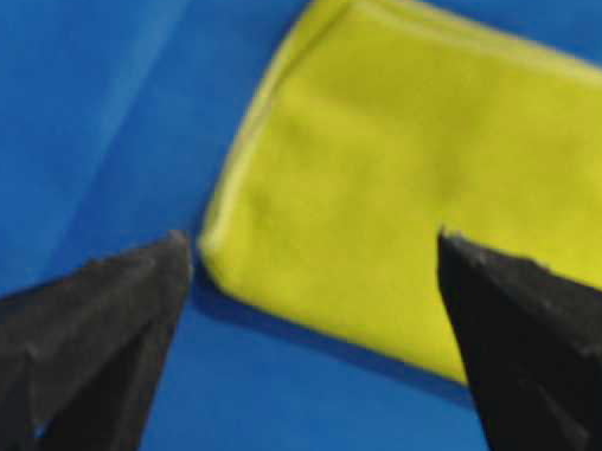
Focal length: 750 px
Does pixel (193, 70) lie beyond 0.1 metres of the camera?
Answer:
Yes
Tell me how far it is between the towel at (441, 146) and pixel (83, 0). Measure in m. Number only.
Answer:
0.160
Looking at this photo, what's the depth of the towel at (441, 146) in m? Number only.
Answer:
0.291
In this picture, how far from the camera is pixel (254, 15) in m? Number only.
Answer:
0.319
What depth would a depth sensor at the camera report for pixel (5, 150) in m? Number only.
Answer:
0.275
